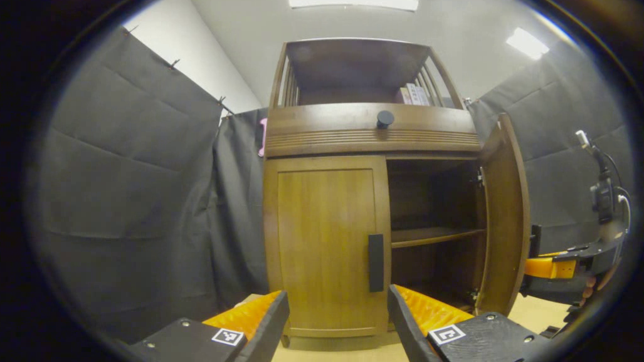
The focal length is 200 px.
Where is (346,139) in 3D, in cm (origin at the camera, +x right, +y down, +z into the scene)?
(5.6, -10.8, 45.1)

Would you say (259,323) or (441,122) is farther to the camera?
(441,122)

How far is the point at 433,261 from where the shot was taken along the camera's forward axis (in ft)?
2.209

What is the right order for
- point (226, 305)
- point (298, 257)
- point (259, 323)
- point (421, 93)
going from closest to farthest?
point (259, 323) < point (298, 257) < point (421, 93) < point (226, 305)

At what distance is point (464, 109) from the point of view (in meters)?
0.451

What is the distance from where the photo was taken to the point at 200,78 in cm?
137.2

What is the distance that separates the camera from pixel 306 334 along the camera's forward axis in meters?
0.337

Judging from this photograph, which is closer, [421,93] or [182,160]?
[421,93]

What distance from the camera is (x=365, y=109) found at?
1.543ft

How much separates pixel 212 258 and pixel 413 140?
1352mm

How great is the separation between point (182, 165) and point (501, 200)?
156.3 cm

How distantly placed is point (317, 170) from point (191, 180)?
1128mm

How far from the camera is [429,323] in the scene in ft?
0.239

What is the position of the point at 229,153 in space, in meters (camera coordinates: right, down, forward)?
(-0.727, -0.248, 1.443)

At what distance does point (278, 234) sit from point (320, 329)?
0.911 feet

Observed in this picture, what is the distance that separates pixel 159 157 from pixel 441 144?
134.3 centimetres

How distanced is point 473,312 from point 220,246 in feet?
4.624

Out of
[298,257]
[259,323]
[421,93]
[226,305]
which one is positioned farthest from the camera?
[226,305]

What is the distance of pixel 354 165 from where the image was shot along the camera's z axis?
0.426 meters

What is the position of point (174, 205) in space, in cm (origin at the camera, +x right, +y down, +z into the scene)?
(-88.1, 14.8, 95.5)

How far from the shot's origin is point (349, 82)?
893 mm

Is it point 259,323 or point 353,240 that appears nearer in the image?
point 259,323

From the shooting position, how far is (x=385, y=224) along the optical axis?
38.5 cm
